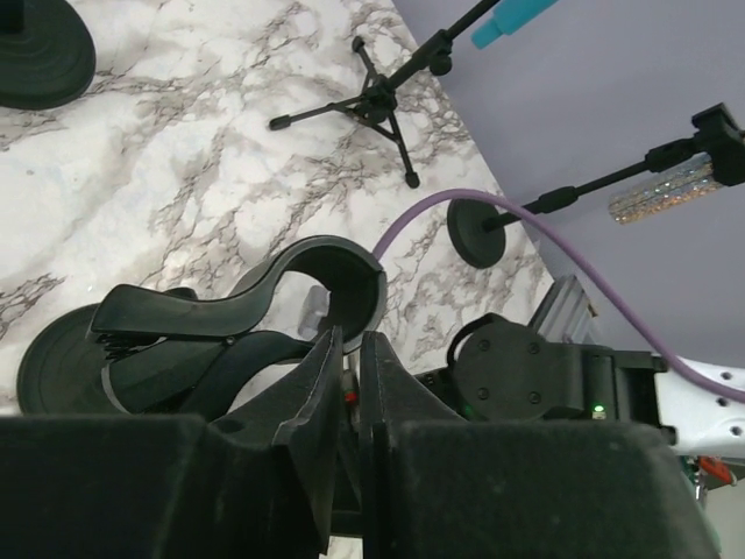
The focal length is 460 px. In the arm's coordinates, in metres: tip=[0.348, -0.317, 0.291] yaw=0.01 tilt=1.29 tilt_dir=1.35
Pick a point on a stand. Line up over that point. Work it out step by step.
Stand: at (48, 51)
Where the gripper would land: (153, 399)
Offset right in the image ≈ -0.117 m
Offset up in the image ≈ 0.245 m
Image right, in the arm's axes = (cos(yaw), sin(yaw)) = (cos(0.01), sin(0.01)) = (1.000, 0.010)
Image up, in the arm's axes = (-sin(yaw), cos(yaw)) = (-0.010, 1.000)
Move = offset right × image right + offset up × image up = -0.117 × (1.000, 0.010) + 0.245 × (-0.010, 1.000) = (-0.119, 0.244) m
Goal = tip + move = (0.348, -0.317) + (-0.119, 0.244) = (0.229, -0.073) m
Distance to move = √((-0.119)² + 0.244²) = 0.271 m
Already lined up (within 0.02 m)? 0.271 ≥ 0.02, so no
